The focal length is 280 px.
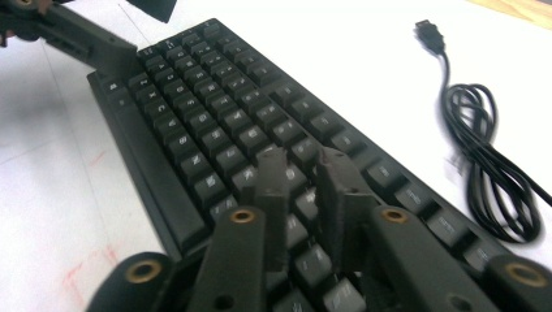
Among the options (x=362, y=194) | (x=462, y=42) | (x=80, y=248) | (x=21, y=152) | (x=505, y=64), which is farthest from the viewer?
(x=462, y=42)

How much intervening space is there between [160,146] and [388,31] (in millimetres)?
231

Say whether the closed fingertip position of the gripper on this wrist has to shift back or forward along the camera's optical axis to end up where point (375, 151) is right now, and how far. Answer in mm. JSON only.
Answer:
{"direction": "forward", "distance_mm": 49}

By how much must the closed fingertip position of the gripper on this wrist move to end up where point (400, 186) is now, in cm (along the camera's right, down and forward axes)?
(5.5, 0.9, 3.3)

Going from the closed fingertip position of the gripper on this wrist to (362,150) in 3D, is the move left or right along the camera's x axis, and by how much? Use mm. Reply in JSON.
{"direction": "right", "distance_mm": 41}

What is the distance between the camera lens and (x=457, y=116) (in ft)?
0.62

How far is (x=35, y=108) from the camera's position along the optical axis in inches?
9.33

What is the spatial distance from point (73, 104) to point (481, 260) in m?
0.29

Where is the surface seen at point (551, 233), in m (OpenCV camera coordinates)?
(0.144, 0.041, 0.148)

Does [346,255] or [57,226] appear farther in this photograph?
[57,226]

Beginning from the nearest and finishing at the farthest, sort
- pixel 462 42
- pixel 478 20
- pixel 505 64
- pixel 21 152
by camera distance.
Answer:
pixel 21 152
pixel 505 64
pixel 462 42
pixel 478 20

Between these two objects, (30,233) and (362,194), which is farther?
(30,233)

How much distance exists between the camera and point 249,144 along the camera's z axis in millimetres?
169

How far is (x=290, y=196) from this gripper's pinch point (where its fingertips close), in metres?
0.04

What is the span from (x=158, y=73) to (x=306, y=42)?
13.7 cm

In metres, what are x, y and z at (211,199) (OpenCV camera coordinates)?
(-0.034, 0.024, 0.152)

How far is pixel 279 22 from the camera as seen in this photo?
29.2 cm

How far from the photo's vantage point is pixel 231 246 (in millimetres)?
61

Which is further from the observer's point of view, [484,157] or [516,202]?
[484,157]

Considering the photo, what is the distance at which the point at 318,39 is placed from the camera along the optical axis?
10.58 inches

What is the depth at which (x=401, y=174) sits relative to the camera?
14.8 centimetres

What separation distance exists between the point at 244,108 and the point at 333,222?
0.427ft

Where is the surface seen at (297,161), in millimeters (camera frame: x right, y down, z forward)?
(13, 4, 162)

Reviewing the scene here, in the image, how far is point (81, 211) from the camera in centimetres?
17.5

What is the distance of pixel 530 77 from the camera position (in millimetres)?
222

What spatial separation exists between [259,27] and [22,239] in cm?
25.6

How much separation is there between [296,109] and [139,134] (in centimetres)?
10.4
